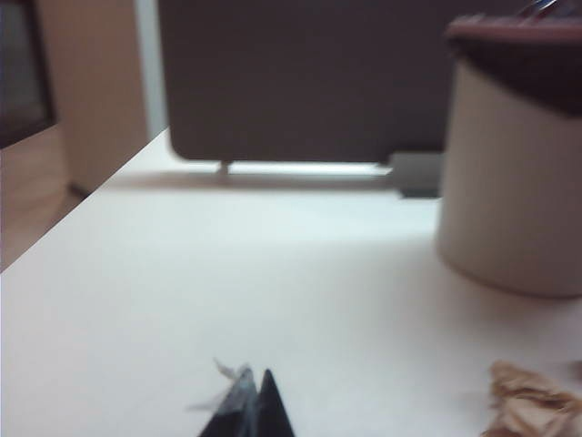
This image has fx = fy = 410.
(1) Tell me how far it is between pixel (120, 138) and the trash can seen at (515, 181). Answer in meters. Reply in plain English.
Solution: The Euclidean distance from pixel (120, 138) to the trash can seen at (515, 181) measures 1.951 m.
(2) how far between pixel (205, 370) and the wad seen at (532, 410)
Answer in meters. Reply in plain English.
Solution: A string stretched from pixel (205, 370) to the wad seen at (532, 410) would measure 0.245 m.
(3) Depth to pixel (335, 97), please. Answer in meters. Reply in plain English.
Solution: The picture puts pixel (335, 97) at a depth of 0.745 m.
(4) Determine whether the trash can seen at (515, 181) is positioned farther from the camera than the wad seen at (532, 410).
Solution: Yes
